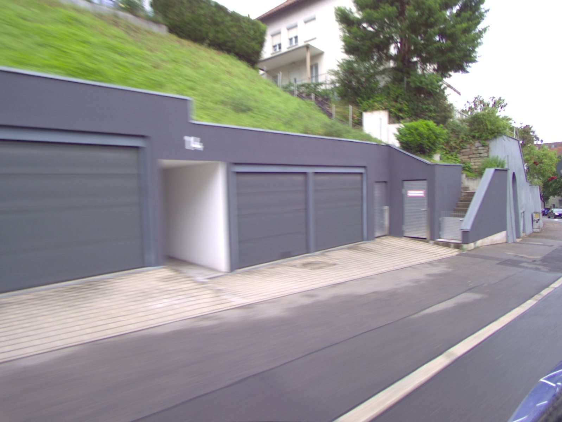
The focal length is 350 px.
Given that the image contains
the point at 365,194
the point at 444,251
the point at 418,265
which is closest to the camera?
the point at 418,265

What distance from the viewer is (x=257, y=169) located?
8.51m

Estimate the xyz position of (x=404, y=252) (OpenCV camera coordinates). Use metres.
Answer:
(3.43, 1.11, 9.84)

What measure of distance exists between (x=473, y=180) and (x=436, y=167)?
317 centimetres

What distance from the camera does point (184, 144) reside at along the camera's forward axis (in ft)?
23.1

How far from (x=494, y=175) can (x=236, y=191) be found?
9.34 m

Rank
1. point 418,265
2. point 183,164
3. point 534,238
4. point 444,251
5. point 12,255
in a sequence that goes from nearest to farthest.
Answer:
point 12,255 < point 418,265 < point 183,164 < point 444,251 < point 534,238

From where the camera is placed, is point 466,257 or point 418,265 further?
point 466,257

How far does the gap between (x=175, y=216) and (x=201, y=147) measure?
300 centimetres

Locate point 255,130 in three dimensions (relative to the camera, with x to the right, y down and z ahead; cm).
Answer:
(-63, -186, 835)

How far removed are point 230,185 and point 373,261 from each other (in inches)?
153

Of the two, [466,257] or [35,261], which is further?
[466,257]

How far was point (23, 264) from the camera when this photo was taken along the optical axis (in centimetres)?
534

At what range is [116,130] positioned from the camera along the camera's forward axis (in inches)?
242

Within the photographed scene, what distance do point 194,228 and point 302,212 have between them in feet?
9.85

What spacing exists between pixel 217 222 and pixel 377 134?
9.10m

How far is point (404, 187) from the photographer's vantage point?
1244cm

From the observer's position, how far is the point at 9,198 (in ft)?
17.2

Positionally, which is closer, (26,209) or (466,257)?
(26,209)

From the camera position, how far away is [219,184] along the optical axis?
8025 millimetres

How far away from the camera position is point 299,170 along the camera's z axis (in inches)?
380

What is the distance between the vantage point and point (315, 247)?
1013 centimetres

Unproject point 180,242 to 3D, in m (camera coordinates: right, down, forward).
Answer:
(-2.79, 0.82, 9.55)
